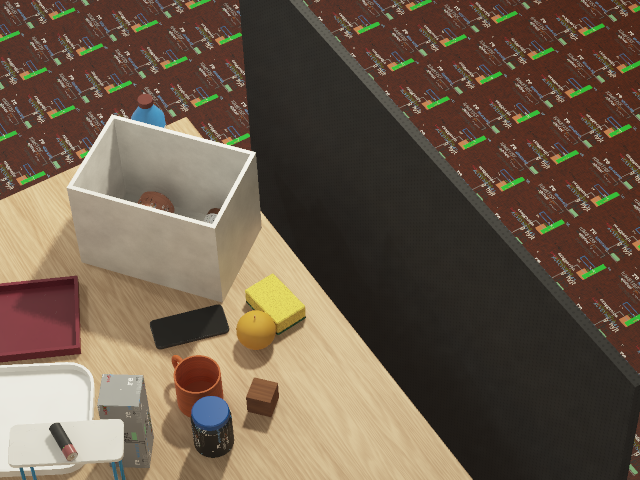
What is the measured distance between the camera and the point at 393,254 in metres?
3.55

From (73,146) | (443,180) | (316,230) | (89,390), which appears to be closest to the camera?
(443,180)

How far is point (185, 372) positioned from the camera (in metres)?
3.35

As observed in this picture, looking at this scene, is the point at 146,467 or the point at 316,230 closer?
the point at 146,467

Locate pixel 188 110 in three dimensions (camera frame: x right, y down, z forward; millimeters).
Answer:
(-363, -357, 5055)

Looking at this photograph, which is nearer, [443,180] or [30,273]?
[443,180]

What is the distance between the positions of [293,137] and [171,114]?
1338 mm

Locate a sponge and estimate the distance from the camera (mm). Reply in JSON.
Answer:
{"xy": [276, 303], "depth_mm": 3461}

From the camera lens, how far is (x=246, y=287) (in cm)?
353.5

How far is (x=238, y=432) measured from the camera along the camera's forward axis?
332.1cm

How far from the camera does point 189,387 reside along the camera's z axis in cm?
338.2

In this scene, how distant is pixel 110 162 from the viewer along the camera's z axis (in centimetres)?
357.3

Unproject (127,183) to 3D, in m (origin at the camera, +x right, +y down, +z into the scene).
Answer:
(-0.385, -0.113, 3.671)

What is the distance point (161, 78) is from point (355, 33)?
570mm

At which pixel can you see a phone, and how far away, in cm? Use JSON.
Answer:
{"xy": [189, 326], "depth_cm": 346.8}

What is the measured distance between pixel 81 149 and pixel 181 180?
4.689 ft

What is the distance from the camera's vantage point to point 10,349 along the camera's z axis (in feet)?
11.32

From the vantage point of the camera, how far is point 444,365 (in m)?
3.56

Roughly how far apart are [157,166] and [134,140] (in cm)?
7.3
